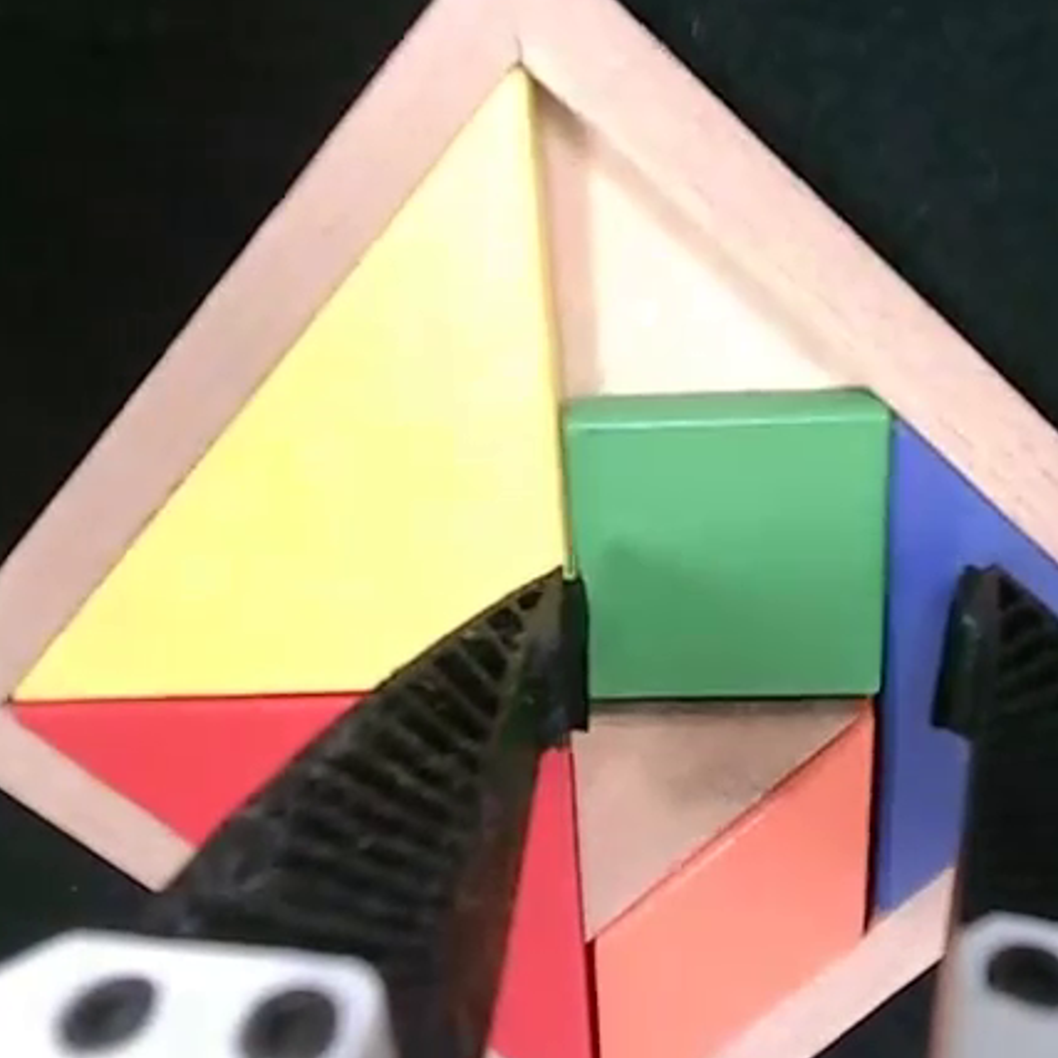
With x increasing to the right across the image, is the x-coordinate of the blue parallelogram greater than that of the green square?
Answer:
yes
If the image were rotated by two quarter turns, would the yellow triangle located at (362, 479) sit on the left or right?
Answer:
right
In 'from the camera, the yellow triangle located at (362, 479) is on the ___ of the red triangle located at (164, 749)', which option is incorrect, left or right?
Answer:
left
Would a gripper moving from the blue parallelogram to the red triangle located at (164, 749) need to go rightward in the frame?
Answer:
no
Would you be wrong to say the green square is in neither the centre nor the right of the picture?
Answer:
yes
